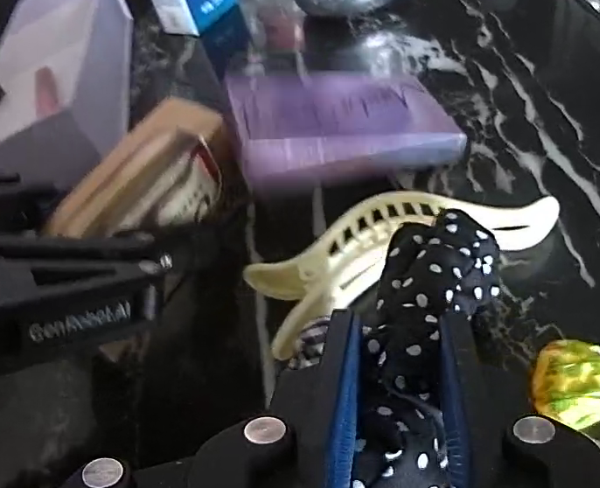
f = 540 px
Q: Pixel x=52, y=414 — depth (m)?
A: 0.201 meters
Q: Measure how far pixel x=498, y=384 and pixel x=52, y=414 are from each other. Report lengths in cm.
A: 18.4 centimeters
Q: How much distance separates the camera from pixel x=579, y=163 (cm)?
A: 20.1 centimeters
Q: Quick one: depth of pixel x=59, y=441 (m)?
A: 0.192 meters
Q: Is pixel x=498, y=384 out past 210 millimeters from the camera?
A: no
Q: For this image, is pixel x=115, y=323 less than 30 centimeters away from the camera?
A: yes
